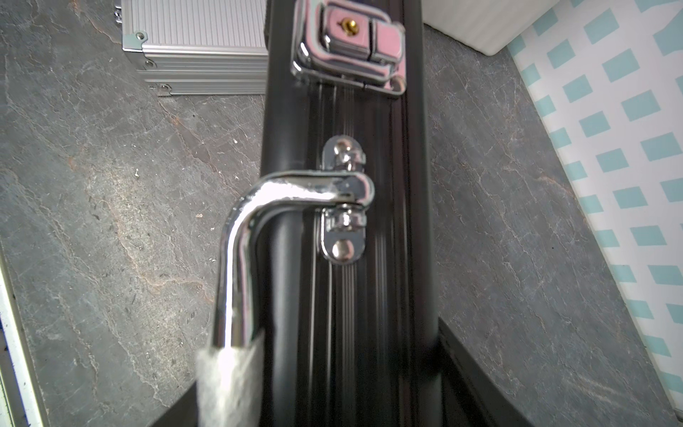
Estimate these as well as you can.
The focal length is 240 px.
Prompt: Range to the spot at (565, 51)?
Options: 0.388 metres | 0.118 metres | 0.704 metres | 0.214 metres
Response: 0.388 metres

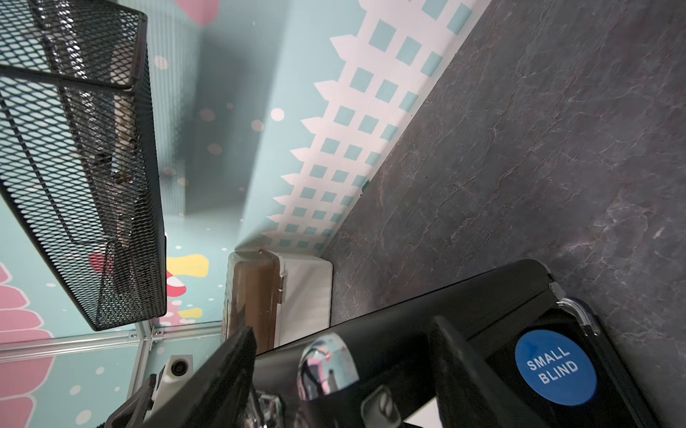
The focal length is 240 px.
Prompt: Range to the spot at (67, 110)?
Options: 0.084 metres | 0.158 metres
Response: 0.158 metres

